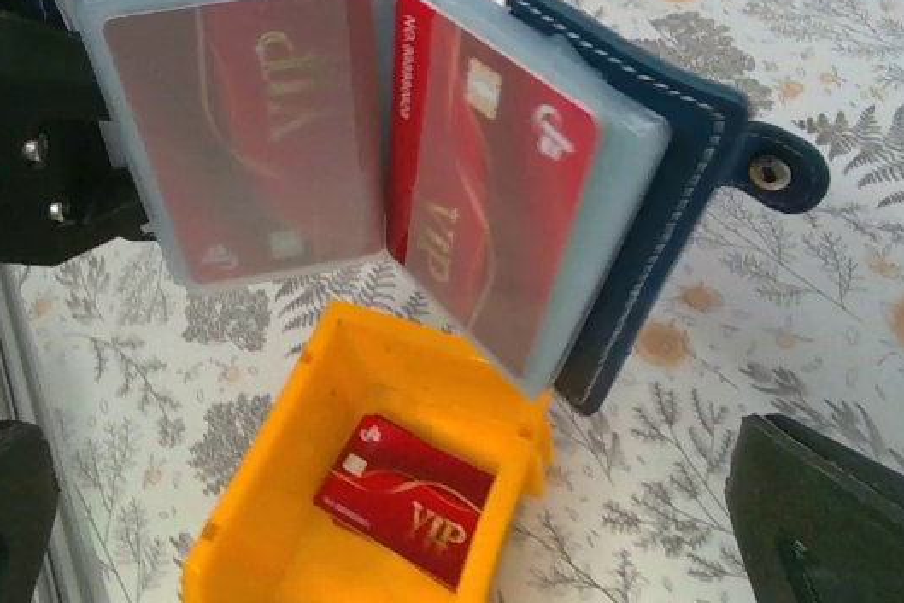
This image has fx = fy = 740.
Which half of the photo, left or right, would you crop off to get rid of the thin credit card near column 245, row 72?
left
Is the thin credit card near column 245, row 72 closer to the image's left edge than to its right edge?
yes
